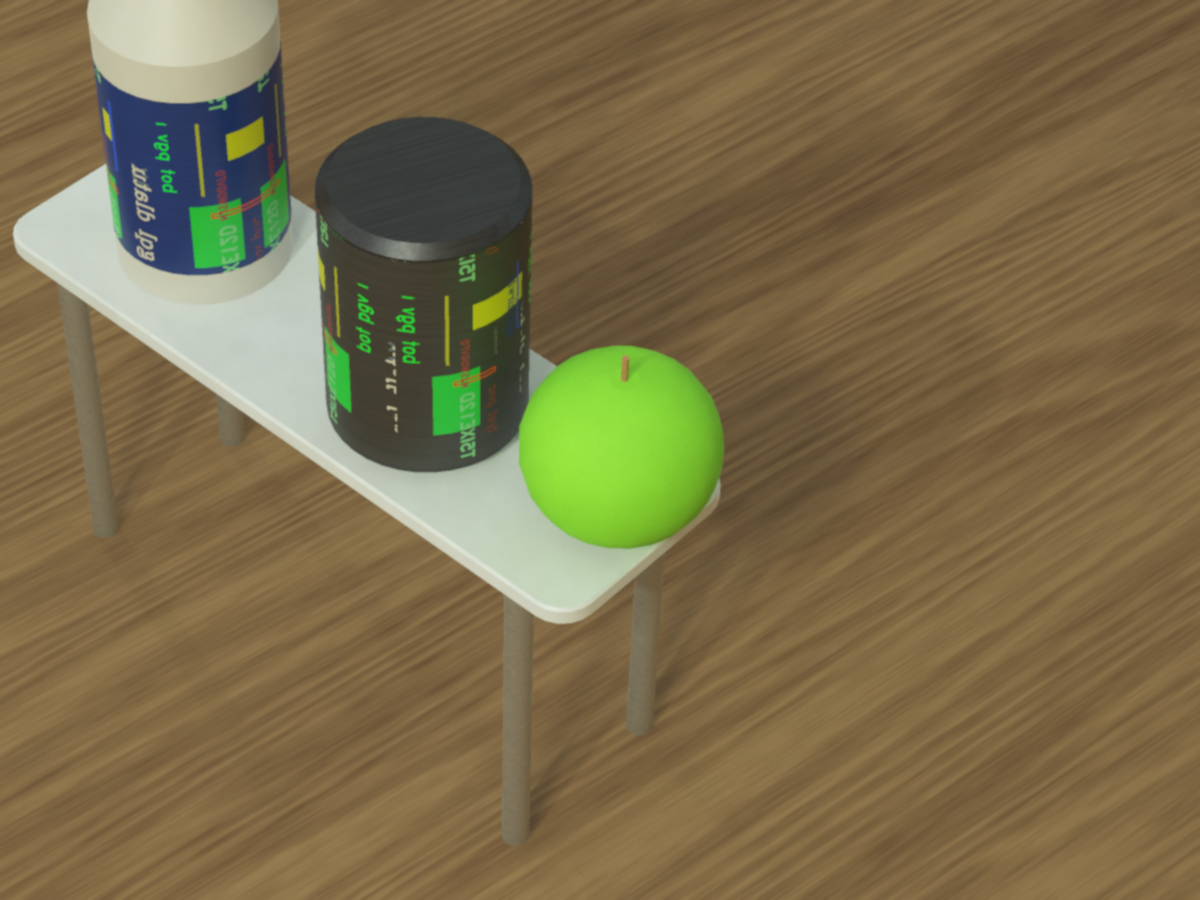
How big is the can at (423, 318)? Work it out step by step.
Real span: about 12.6 cm
Endpoints: (423, 117), (423, 472)
Span in pixels = 472 - 117 = 355 px
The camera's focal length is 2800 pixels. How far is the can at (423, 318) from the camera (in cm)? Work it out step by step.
Distance from the camera = focal length * real span / span in pixels = 2800 * 12.6 / 355 = 99.4 cm
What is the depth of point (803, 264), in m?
1.326
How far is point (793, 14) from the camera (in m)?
1.461
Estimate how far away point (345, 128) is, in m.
1.385
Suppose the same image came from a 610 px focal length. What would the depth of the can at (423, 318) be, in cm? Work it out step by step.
Distance from the camera = focal length * real span / span in pixels = 610 * 12.6 / 355 = 21.7 cm
